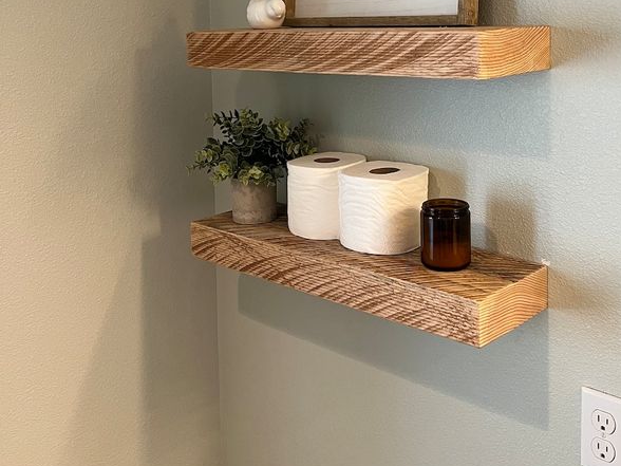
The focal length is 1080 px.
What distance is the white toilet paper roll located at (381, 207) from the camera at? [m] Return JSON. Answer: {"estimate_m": 1.46}
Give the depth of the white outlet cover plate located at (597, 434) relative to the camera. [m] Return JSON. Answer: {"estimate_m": 1.39}
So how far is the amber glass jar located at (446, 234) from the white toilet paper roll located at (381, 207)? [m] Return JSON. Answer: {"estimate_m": 0.10}
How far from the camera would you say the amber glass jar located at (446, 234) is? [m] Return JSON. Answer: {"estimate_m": 1.41}
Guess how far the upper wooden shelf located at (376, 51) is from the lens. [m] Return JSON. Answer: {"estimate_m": 1.40}
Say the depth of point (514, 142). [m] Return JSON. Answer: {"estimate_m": 1.46}
